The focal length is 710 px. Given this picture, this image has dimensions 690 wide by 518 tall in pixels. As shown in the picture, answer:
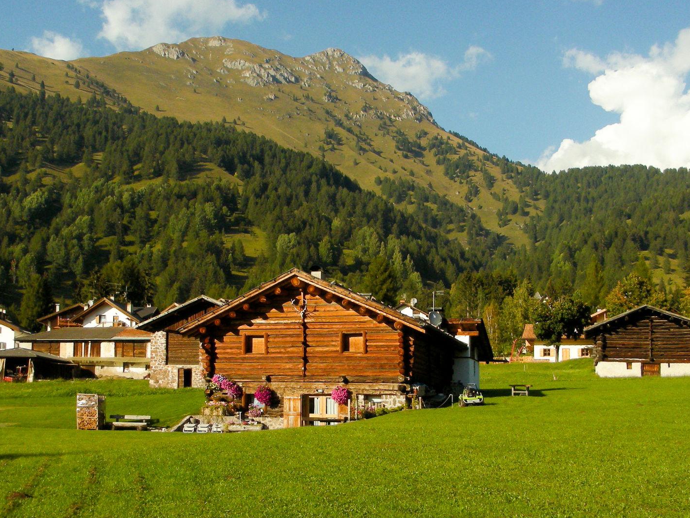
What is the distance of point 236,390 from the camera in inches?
1508

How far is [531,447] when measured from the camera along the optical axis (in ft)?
68.1

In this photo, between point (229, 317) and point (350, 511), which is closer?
point (350, 511)

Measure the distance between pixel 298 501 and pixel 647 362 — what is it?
5942 centimetres

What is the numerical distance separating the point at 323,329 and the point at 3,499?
82.7 feet

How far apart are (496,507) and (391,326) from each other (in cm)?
2449

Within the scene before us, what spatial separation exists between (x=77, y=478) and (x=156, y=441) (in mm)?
10396

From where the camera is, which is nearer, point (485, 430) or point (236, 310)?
point (485, 430)

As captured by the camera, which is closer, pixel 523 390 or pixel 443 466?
pixel 443 466

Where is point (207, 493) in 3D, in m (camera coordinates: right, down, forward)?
(-2.87, 4.91, 14.58)

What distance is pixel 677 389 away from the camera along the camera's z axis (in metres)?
44.3

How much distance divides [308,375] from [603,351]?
130ft

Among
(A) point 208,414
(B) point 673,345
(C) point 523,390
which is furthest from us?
(B) point 673,345

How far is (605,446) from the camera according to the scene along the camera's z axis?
20561 mm

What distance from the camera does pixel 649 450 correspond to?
1961 cm

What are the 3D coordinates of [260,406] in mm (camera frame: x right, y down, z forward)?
(-4527, 7975, 37817)

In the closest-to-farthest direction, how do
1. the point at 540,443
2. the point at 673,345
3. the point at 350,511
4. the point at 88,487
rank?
the point at 350,511, the point at 88,487, the point at 540,443, the point at 673,345

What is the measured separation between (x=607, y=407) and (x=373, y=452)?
18.4 metres

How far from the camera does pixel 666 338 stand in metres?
65.7

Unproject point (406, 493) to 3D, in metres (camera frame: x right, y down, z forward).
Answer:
(1.26, 4.82, 14.44)

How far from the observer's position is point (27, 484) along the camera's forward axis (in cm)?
1562

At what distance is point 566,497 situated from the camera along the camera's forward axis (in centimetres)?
1398

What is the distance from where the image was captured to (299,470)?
1720 cm
